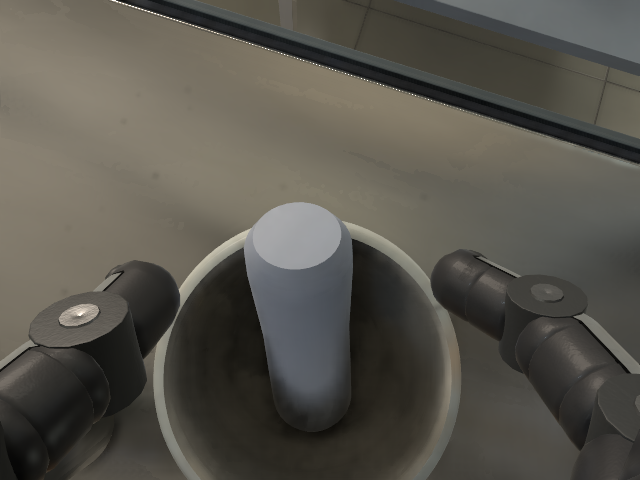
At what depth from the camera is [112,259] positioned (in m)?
0.369

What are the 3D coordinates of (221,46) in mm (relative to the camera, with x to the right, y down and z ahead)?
(-72, -142, 393)

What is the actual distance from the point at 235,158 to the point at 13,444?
30.8 centimetres

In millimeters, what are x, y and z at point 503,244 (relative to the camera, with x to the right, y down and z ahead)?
(129, 3, 377)

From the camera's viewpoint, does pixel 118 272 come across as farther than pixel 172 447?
No

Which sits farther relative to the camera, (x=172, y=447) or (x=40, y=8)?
(x=40, y=8)

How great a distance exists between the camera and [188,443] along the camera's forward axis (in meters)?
0.226

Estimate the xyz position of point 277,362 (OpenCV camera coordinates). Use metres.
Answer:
(-0.019, 0.054, 0.237)

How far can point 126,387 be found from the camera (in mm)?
112

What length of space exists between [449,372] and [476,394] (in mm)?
161

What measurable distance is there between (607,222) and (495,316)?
1.029ft

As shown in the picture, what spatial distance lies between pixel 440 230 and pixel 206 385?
191 millimetres

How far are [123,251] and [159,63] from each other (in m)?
0.139

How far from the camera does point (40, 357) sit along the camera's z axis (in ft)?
0.322

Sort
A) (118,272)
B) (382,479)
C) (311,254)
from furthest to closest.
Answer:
(382,479), (311,254), (118,272)

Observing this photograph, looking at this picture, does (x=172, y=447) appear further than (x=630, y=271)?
No

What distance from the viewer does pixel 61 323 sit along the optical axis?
0.352ft

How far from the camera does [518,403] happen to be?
36.2cm

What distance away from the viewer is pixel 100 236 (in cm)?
37.1

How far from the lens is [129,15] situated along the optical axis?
0.394 metres

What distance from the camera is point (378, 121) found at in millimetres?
387

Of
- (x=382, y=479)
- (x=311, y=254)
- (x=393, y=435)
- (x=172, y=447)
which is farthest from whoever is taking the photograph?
(x=393, y=435)

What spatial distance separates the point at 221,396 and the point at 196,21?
0.274 m
